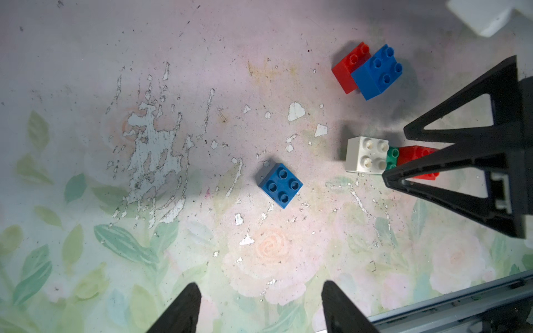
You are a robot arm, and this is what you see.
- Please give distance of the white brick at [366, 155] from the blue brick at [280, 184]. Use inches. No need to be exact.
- 4 inches.
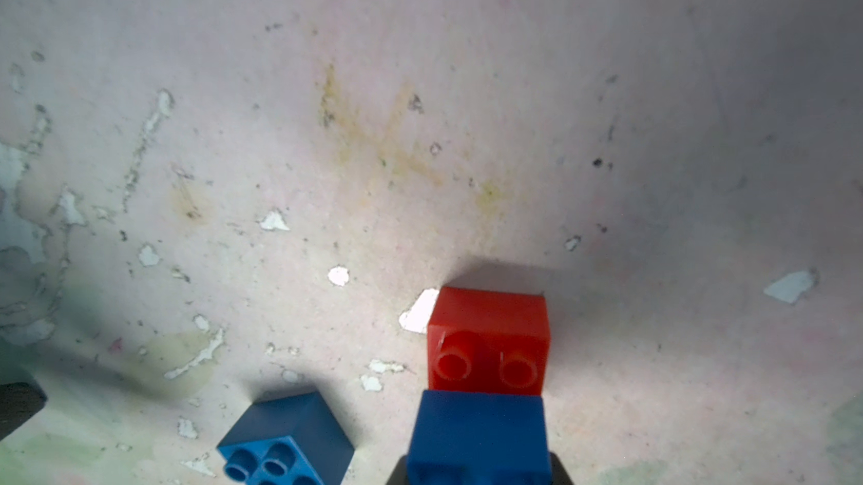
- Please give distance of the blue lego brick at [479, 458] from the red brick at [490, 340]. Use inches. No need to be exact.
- 1 inch.
